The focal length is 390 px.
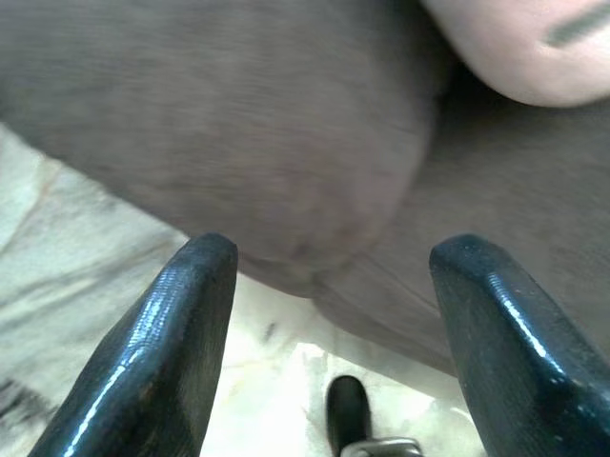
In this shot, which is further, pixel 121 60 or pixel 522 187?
pixel 522 187

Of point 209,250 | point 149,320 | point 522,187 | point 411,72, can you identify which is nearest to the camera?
point 149,320

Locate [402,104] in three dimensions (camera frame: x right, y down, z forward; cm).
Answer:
(5.1, -6.4, 20.4)

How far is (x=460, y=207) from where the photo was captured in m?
0.260

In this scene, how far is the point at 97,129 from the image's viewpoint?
0.161 m

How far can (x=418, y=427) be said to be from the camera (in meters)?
0.613

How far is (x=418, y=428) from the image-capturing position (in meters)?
0.613

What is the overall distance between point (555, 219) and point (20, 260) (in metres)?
0.847

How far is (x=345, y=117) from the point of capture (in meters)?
0.179

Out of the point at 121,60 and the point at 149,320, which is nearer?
the point at 149,320

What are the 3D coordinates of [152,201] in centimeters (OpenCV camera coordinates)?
(-7.1, -1.0, 17.8)

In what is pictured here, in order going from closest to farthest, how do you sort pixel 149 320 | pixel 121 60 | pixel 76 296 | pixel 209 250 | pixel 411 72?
pixel 149 320, pixel 209 250, pixel 121 60, pixel 411 72, pixel 76 296

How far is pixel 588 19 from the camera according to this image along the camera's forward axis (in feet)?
0.472

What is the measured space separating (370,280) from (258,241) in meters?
0.115

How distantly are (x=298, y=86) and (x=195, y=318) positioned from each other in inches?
5.00

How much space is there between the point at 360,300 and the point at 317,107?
16.5 cm

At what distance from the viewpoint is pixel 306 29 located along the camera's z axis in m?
0.169

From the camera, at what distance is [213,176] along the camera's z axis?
0.167m

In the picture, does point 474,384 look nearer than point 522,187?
Yes

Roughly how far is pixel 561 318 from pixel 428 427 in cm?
65.2

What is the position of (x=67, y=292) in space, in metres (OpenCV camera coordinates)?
(-0.434, 0.126, 0.693)

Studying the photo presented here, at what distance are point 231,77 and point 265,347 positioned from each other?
0.572m

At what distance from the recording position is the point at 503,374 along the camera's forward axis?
0.216 feet
